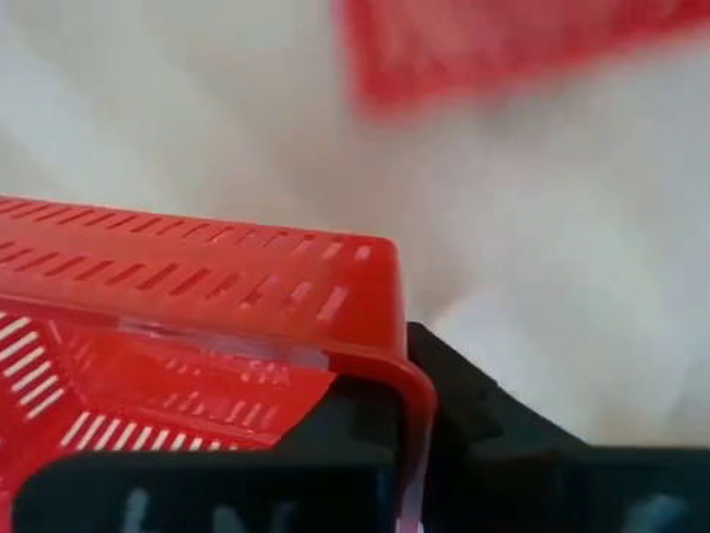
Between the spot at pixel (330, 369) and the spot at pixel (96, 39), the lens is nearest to the spot at pixel (330, 369).
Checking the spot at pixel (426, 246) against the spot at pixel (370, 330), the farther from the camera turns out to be the spot at pixel (426, 246).
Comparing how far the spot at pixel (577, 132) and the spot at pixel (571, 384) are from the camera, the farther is the spot at pixel (571, 384).
